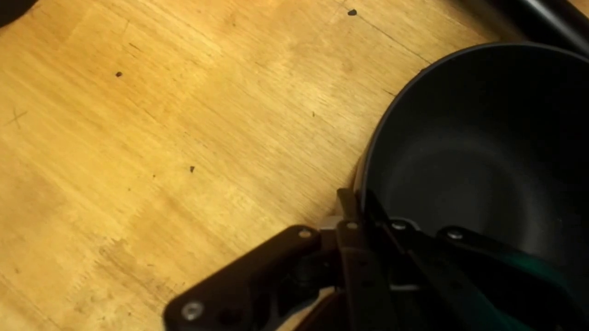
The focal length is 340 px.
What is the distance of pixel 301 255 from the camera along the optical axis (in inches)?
4.49

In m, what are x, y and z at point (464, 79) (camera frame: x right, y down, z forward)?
(0.088, -0.046, 0.176)

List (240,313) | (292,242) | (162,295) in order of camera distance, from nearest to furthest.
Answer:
(240,313) < (292,242) < (162,295)

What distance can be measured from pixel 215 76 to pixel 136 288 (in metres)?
0.162

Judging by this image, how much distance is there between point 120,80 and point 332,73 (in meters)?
0.159

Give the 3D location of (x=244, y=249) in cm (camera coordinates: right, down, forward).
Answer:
(-3.6, 5.7, 23.5)

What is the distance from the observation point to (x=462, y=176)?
0.211 metres

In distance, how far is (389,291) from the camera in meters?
0.087

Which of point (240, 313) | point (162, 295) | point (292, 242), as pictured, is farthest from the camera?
point (162, 295)

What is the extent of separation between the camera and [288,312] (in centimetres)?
11.5

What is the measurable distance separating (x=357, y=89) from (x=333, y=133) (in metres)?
0.036

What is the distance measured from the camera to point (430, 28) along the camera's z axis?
245mm

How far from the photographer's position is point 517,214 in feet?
0.680

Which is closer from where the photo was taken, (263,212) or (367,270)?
(367,270)

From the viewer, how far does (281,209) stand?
0.775ft

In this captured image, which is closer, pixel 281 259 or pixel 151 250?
pixel 281 259

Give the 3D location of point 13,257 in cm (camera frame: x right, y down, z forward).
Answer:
(-20.4, 6.5, 24.4)

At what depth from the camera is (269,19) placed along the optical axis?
254 millimetres

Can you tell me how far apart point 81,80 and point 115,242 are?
0.415 ft

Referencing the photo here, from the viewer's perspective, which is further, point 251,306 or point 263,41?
point 263,41

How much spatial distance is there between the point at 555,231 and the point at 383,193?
0.335 feet

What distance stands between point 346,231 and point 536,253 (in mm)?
150

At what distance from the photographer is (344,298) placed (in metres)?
0.086
